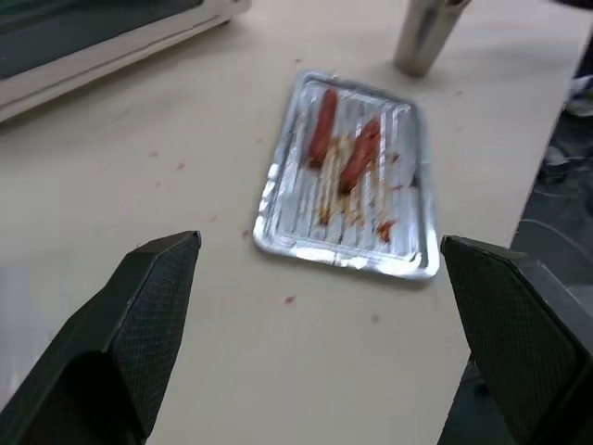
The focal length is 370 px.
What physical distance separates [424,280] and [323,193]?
10.0cm

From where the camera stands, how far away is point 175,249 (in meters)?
0.085

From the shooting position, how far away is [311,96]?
0.366m

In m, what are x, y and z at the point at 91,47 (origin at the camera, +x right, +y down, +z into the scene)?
(-0.166, -0.144, 0.296)

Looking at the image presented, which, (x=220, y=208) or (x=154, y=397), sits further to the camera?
(x=220, y=208)

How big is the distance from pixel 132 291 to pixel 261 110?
0.306 meters

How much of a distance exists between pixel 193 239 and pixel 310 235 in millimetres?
174

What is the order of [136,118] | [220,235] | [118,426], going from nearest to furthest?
[118,426], [220,235], [136,118]

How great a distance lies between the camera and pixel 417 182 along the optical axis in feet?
1.009

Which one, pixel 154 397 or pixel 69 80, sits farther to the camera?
pixel 69 80

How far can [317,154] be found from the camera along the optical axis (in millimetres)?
316

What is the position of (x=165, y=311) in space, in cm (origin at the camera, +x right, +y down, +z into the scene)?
(-2.7, 1.8, 7.6)

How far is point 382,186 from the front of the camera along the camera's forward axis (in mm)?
302

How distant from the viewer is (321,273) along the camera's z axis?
25.3 cm

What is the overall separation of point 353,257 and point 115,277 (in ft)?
0.670

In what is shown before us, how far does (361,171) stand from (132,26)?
0.234m

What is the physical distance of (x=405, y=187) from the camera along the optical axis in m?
0.303

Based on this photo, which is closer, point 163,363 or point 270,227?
point 163,363

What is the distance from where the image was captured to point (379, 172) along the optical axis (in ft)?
1.019

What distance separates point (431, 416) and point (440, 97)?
312mm

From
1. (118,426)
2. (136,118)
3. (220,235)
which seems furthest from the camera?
(136,118)

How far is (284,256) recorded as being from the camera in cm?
25.8

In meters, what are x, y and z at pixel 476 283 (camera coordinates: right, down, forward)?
(0.043, 0.014, 0.085)
